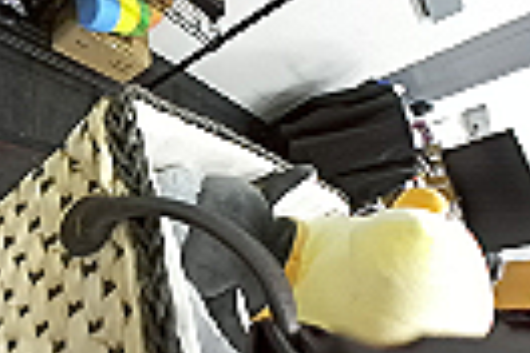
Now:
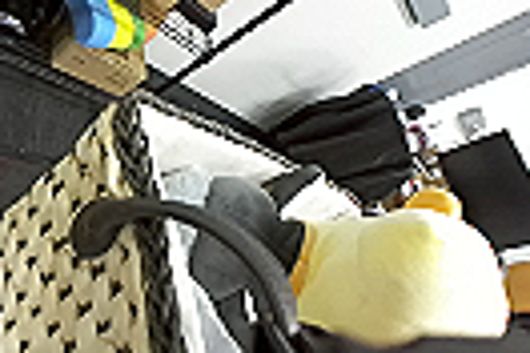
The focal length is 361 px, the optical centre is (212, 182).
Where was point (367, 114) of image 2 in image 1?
[373, 109]
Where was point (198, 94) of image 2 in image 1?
[201, 82]
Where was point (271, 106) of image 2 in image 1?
[274, 98]
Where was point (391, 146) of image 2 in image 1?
[396, 142]
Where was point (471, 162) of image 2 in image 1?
[475, 160]
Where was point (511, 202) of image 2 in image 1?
[513, 202]
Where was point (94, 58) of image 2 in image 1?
[97, 42]
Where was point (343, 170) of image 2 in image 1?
[344, 166]
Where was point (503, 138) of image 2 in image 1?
[508, 137]
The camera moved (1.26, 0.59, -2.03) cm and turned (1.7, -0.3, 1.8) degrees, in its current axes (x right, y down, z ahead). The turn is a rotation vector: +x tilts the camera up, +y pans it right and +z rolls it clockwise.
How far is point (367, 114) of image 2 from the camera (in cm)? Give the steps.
Same point in image 1: (373, 109)
Lens distortion: small
With the camera's turn undone = (373, 109) rotated by (-1.7, 0.3, -1.8) degrees = (372, 115)
Disparity in x = 372 − 367 = 5 px, too small to triangulate
Estimated depth ≈ 171.2 cm
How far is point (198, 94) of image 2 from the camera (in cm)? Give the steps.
Same point in image 1: (201, 82)
Lens distortion: small
With the camera's turn undone = (201, 82) rotated by (-1.7, 0.3, -1.8) degrees = (200, 94)
Disparity in x = 200 − 198 = 2 px, too small to triangulate
Estimated depth ≈ 203.4 cm
